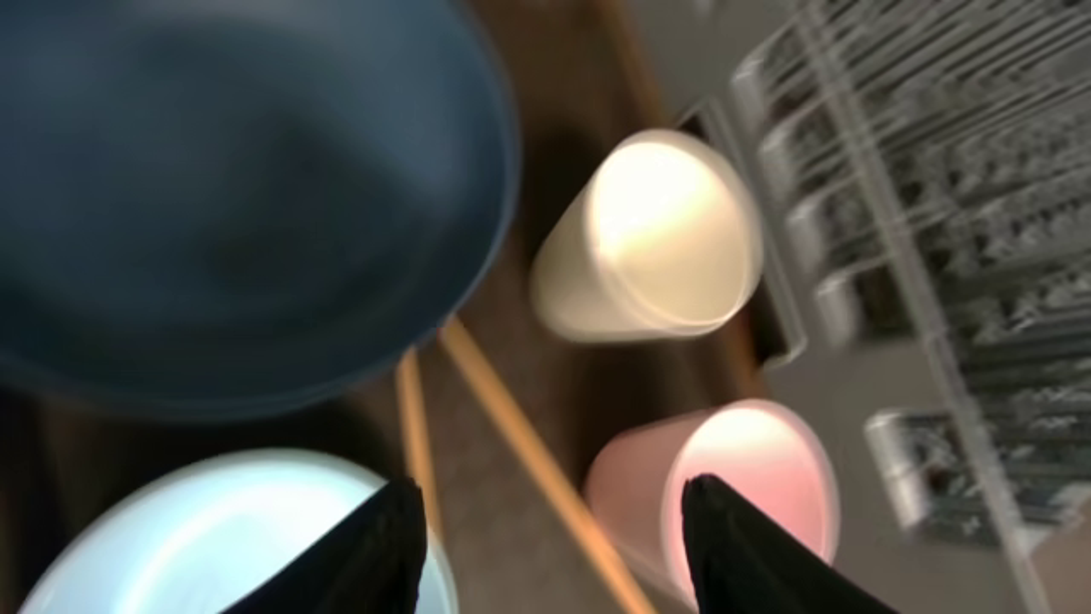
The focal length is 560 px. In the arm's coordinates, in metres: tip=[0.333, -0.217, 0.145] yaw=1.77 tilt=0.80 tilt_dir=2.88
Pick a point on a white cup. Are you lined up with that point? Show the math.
White cup: at (600, 287)
Spot straight below the gripper: (393, 467)
Gap right in the image ≈ 0.055 m
Gap up in the image ≈ 0.064 m
Image right, in the arm's axes = (cos(yaw), sin(yaw)) = (cos(1.77), sin(1.77)) = (-0.198, 0.980)
Image up, in the arm's axes = (-sin(yaw), cos(yaw)) = (-0.980, -0.198)
Move = gap right × image right + gap up × image up = 0.055 × (-0.198, 0.980) + 0.064 × (-0.980, -0.198) = (-0.074, 0.041) m
Goal = tip + move = (0.333, -0.217) + (-0.074, 0.041) = (0.259, -0.176) m
Distance to move = √((-0.074)² + 0.041²) = 0.085 m
Lined up (within 0.02 m)? 0.085 ≥ 0.02, so no
